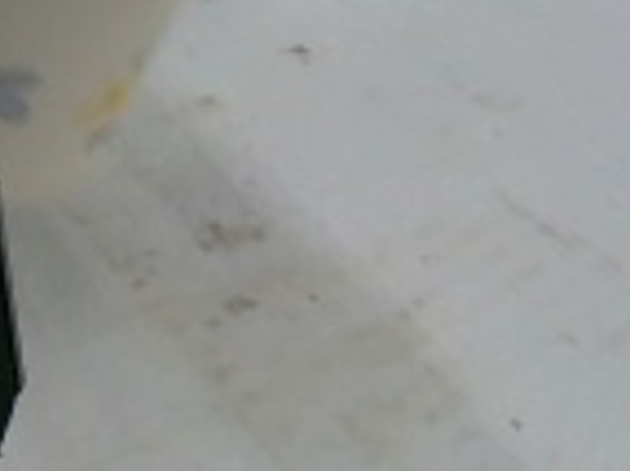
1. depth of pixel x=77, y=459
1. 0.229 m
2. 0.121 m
1
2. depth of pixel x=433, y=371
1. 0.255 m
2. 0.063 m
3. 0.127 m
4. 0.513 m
1
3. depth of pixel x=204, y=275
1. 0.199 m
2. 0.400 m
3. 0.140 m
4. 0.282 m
4
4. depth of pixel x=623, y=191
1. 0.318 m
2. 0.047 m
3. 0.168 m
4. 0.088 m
1
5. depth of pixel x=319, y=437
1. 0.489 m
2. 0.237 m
2
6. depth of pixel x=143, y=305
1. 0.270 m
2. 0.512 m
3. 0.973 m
1
